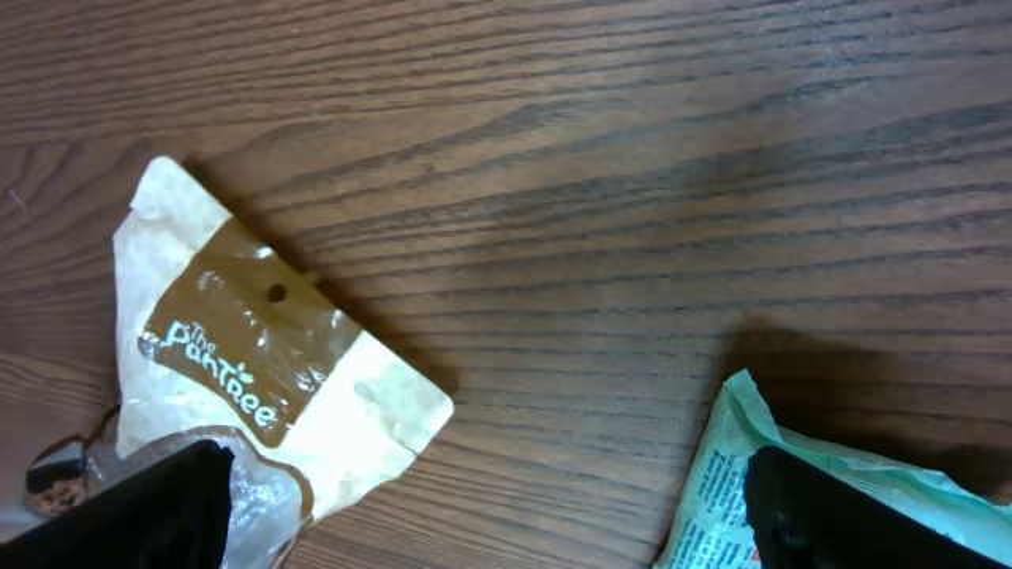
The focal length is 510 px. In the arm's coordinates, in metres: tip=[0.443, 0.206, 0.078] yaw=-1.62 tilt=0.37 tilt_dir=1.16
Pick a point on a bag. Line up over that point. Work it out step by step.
Bag: at (253, 348)
Where the gripper would land: (589, 318)
Error right in the image ≈ -0.137 m
Error up in the image ≈ -0.029 m
Image right, in the arm's axes = (cos(yaw), sin(yaw)) = (cos(-1.62), sin(-1.62)) = (-0.049, -0.999)
Image up, in the arm's axes = (-sin(yaw), cos(yaw)) = (0.999, -0.049)
Move = error right × image right + error up × image up = -0.137 × (-0.049, -0.999) + (-0.029) × (0.999, -0.049) = (-0.022, 0.138) m
Target = tip + move = (0.443, 0.206) + (-0.022, 0.138) = (0.421, 0.344) m
Length of the move = √((-0.022)² + 0.138²) = 0.140 m
Lined up before the move (within 0.02 m)? 0.140 ≥ 0.02, so no
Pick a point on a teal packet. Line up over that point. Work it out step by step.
Teal packet: at (715, 503)
Where the gripper would land: (589, 318)
Error right in the image ≈ 0.044 m
Error up in the image ≈ -0.042 m
Image right, in the arm's axes = (cos(yaw), sin(yaw)) = (cos(-1.62), sin(-1.62)) = (-0.049, -0.999)
Image up, in the arm's axes = (-sin(yaw), cos(yaw)) = (0.999, -0.049)
Move = error right × image right + error up × image up = 0.044 × (-0.049, -0.999) + (-0.042) × (0.999, -0.049) = (-0.044, -0.042) m
Target = tip + move = (0.443, 0.206) + (-0.044, -0.042) = (0.399, 0.164) m
Length of the move = √((-0.044)² + (-0.042)²) = 0.061 m
Lined up before the move (within 0.02 m)? 0.061 ≥ 0.02, so no
